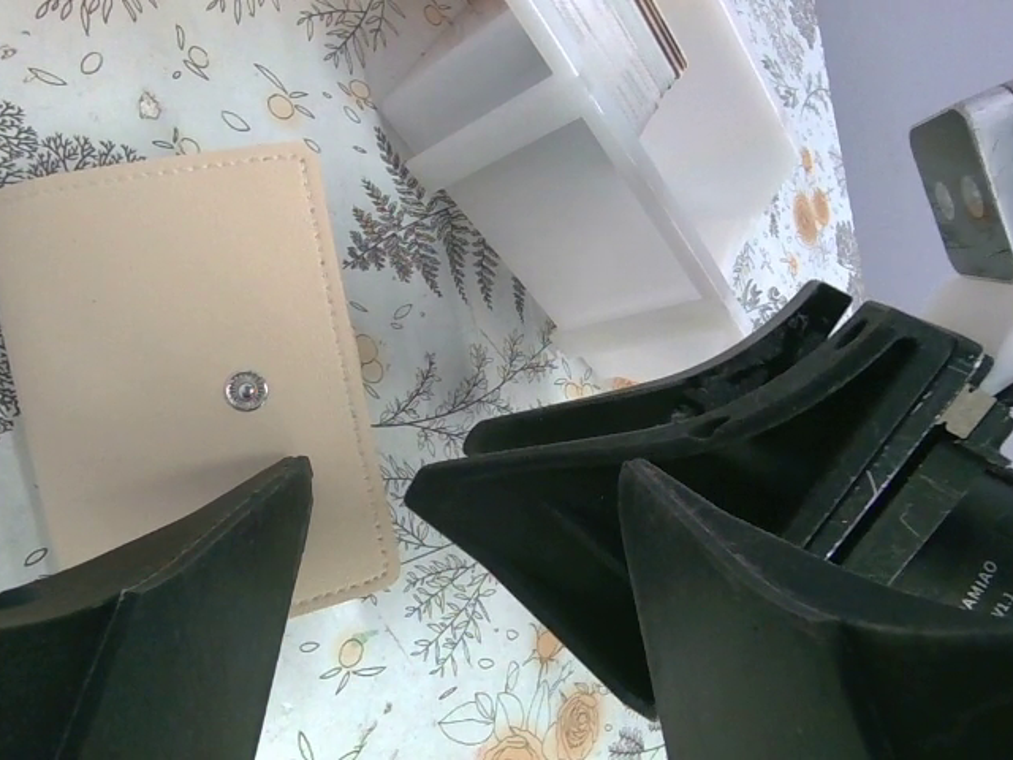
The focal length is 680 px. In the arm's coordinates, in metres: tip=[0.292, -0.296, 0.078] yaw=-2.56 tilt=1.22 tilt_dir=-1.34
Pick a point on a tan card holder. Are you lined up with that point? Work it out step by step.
Tan card holder: at (163, 262)
Spot straight below the gripper: (302, 486)
Error right in the image ≈ -0.058 m
Error up in the image ≈ 0.043 m
Image right, in the arm's axes = (cos(yaw), sin(yaw)) = (cos(-2.56), sin(-2.56)) = (-0.836, -0.549)
Image up, in the arm's axes = (-sin(yaw), cos(yaw)) = (0.549, -0.836)
Move = error right × image right + error up × image up = -0.058 × (-0.836, -0.549) + 0.043 × (0.549, -0.836) = (0.072, -0.004) m
Goal = tip + move = (0.292, -0.296) + (0.072, -0.004) = (0.364, -0.300) m
Length of the move = √(0.072² + (-0.004)²) = 0.072 m
Lined up (within 0.02 m)? 0.072 ≥ 0.02, so no
